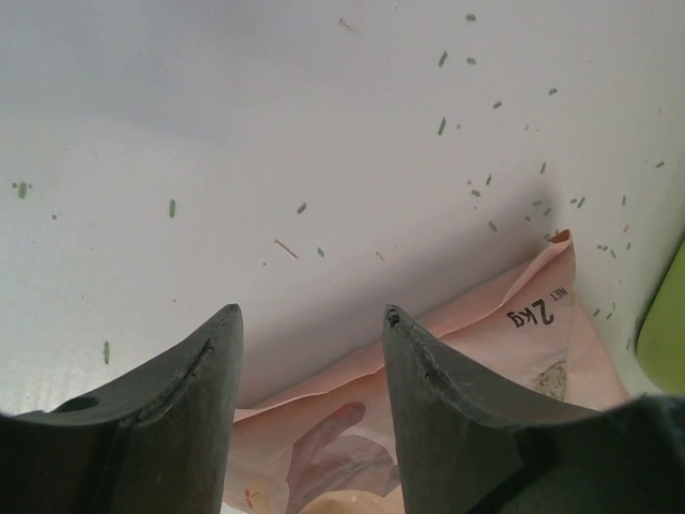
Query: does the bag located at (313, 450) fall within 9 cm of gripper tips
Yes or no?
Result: no
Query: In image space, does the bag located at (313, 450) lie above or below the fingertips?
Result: below
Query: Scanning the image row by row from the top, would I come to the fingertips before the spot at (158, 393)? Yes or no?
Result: yes
